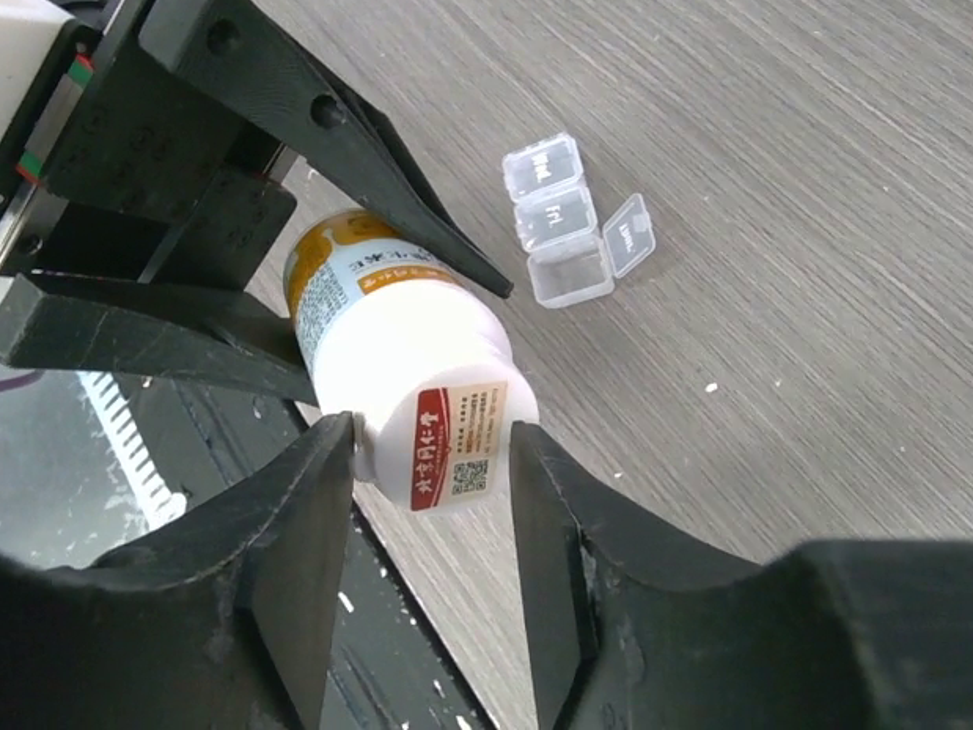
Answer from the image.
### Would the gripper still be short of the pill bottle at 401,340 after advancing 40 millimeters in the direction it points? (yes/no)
No.

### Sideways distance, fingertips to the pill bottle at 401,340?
Left by 6 millimeters.

